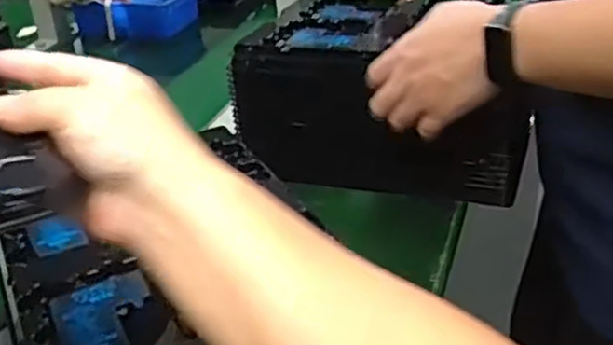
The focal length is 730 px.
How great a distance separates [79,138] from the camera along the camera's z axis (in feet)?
1.05

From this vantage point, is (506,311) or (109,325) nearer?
(109,325)

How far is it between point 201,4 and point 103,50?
0.25 m

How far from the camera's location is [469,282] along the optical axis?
106.9cm

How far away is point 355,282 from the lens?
0.966 feet

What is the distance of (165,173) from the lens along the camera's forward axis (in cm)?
31.6

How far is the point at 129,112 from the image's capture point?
325 mm

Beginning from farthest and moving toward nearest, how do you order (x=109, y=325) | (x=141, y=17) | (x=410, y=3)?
(x=141, y=17) > (x=410, y=3) > (x=109, y=325)

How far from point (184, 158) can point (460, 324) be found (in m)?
0.14

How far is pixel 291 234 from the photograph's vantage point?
1.005ft

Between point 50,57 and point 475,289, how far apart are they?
80.8 centimetres

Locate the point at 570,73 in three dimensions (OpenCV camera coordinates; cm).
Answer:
(18.7, -7.0, 51.2)

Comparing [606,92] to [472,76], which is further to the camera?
[472,76]

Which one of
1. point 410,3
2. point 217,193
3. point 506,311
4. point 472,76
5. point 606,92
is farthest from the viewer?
point 506,311

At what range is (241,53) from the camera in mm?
766

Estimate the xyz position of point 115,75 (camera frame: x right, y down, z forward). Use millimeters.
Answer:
(-91, -47, 351)

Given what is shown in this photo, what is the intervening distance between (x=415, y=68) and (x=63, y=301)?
32.6cm

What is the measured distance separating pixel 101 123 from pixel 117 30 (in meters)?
1.04

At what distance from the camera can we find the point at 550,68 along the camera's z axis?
0.52 m

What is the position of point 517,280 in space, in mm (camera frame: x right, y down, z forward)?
(292, 149, 1008)

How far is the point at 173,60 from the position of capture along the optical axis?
1.28m

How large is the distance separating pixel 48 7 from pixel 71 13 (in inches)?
4.41
